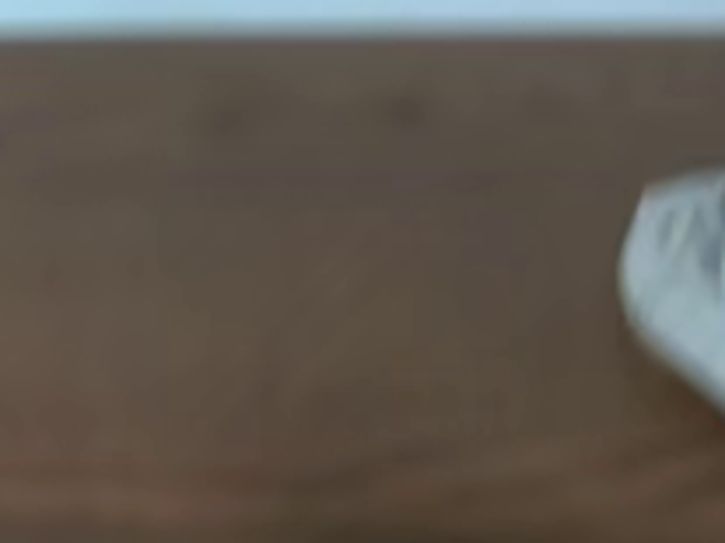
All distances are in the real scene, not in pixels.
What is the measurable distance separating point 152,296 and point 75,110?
0.15m

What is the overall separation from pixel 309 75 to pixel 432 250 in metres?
0.16

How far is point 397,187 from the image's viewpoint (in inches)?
22.28

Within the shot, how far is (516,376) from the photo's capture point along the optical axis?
1.555 ft

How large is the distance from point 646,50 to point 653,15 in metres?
0.02

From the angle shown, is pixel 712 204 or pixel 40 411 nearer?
pixel 40 411

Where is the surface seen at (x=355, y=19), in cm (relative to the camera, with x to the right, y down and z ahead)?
(-0.8, -14.2, 67.2)

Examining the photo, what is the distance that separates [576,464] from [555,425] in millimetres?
19

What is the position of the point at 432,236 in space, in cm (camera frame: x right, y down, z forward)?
(2.9, -1.5, 54.0)

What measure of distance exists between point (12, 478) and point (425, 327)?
0.605 feet

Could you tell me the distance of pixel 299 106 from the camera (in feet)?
2.01

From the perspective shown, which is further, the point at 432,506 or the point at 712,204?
the point at 712,204

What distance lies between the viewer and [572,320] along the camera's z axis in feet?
1.65

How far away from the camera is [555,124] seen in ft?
2.02

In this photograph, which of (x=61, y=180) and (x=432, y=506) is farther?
(x=61, y=180)

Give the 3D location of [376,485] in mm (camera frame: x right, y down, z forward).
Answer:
(4, 79, 423)

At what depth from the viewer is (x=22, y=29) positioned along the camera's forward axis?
652 mm

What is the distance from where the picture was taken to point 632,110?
0.63 metres

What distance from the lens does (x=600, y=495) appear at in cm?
43.1

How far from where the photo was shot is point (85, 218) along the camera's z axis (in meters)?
0.53

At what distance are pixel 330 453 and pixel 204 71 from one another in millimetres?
278
